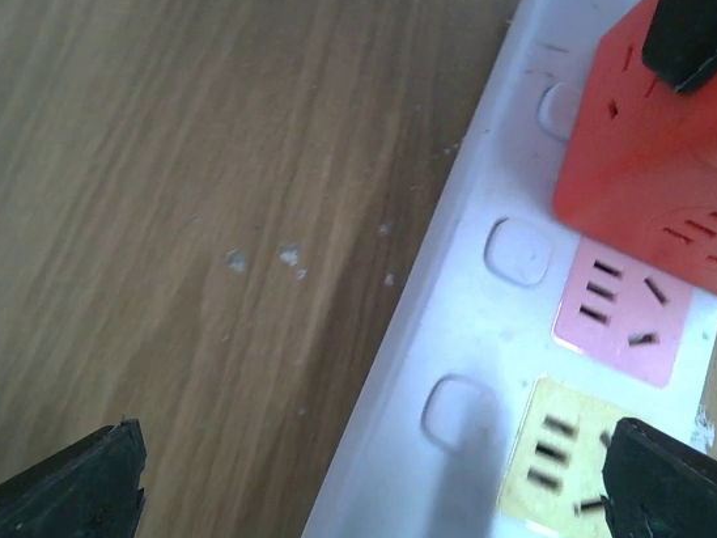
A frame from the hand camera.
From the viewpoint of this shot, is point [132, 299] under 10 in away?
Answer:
Yes
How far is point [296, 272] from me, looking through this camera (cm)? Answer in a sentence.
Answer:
From where the picture was taken, point [296, 272] is about 14.7 cm away.
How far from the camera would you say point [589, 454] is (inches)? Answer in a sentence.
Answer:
Point [589, 454] appears at a camera distance of 4.7 in.
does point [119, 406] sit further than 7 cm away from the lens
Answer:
Yes
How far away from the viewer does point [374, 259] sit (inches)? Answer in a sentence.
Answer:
In camera coordinates, point [374, 259] has a depth of 6.0 in.
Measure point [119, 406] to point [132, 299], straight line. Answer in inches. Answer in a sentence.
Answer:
The vector from point [119, 406] to point [132, 299] has a length of 1.1 in.
